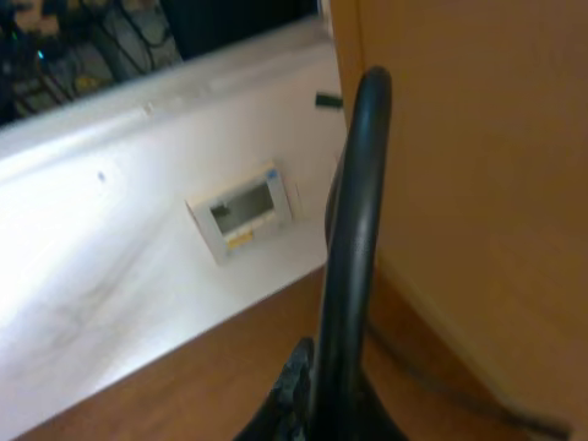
How much distance separates the camera from pixel (529, 420)? (Unit: cm) Reply in plain English. The depth of pixel (529, 420) is 47.1 centimetres.
Range to pixel (7, 357)? (Unit: cm) Reply in plain English. The photo places pixel (7, 357) at a depth of 52.2 centimetres.
Give me the range from the camera to pixel (413, 197). (Unit: cm) Reply in plain English. The camera is separated from pixel (413, 197) by 49.5 centimetres.
If you measured from the camera, would pixel (154, 180) or pixel (555, 136) be closer? Reply in plain English. Pixel (154, 180) and pixel (555, 136) differ in depth, and the closer of them is pixel (555, 136).
Between pixel (154, 180) and pixel (279, 45), how far is it? (Unit: cm) Reply in plain English. The distance separating pixel (279, 45) and pixel (154, 180) is roughly 21.9 centimetres.
What depth does the camera see pixel (486, 113) at? (Unit: cm) Reply in plain English. Pixel (486, 113) sits 32.0 centimetres from the camera.
Please report the distance between the lens and pixel (279, 45). (Unit: cm) Reply in plain English. Along the camera's viewing axis, pixel (279, 45) is 48.3 centimetres out.
